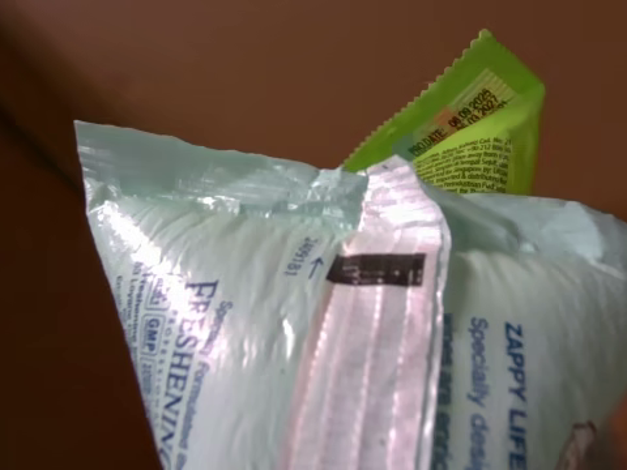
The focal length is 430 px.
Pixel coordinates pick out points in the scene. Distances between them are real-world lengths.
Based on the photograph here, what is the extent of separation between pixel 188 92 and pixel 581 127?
419 millimetres

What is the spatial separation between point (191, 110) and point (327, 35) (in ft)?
0.582

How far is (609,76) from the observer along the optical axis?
378mm

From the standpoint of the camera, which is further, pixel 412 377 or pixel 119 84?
pixel 119 84

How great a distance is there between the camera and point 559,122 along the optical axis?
1.365 feet

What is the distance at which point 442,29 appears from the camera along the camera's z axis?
15.05 inches

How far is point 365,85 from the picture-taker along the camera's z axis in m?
0.432

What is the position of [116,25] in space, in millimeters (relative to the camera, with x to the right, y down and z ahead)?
(-194, -208, 436)

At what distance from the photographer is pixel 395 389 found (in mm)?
65

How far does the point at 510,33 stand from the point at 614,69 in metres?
0.108

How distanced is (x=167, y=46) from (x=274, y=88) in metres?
0.113

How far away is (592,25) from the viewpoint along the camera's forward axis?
13.93 inches

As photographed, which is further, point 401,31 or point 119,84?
point 119,84

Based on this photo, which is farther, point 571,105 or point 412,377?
point 571,105

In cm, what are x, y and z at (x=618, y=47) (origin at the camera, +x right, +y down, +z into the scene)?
(27.8, -17.1, 36.0)

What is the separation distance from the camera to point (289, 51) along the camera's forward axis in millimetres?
424

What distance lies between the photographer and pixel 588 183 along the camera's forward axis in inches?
17.88

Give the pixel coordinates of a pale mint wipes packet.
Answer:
(323, 325)
